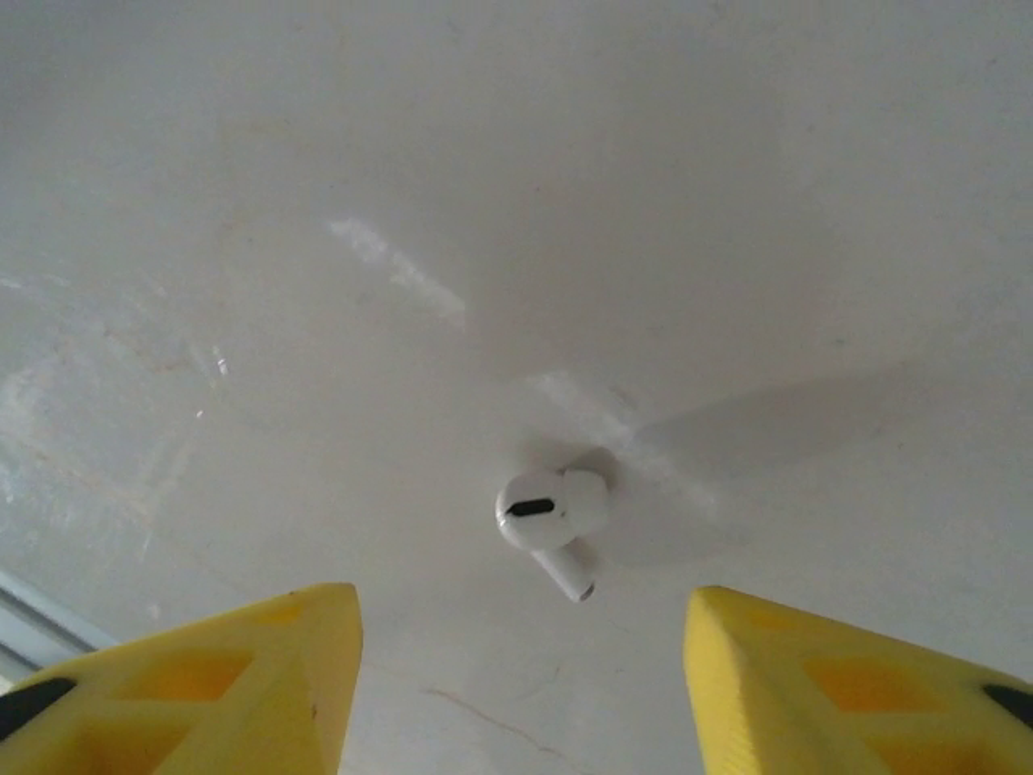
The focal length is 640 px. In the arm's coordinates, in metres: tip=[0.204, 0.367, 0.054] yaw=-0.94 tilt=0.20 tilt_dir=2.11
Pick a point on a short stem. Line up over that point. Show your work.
Short stem: at (565, 570)
Spot straight below the gripper: (554, 496)
Gap right in the image ≈ 0.001 m
Gap up in the image ≈ -0.026 m
Image right, in the arm's axes = (cos(yaw), sin(yaw)) = (cos(-0.94), sin(-0.94)) = (0.590, -0.808)
Image up, in the arm's axes = (-sin(yaw), cos(yaw)) = (0.808, 0.590)
Move = gap right * image right + gap up * image up = 0.001 * (0.590, -0.808) + (-0.026) * (0.808, 0.590) = (-0.020, -0.016) m
Goal = tip + move = (0.204, 0.367) + (-0.020, -0.016) = (0.184, 0.351) m
Distance to move = sqrt((-0.020)^2 + (-0.016)^2) = 0.026 m
Lined up already (within 0.02 m)? 0.026 >= 0.02, so no
